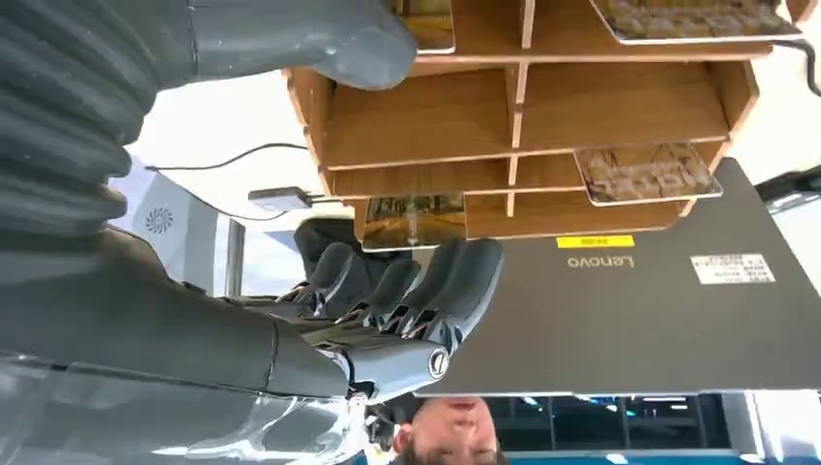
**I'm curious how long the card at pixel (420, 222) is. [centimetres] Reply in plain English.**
At full length, the card at pixel (420, 222) measures close to 5.3 cm.

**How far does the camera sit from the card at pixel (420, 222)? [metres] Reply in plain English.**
From the viewpoint of this photo, the card at pixel (420, 222) is 0.223 m away.

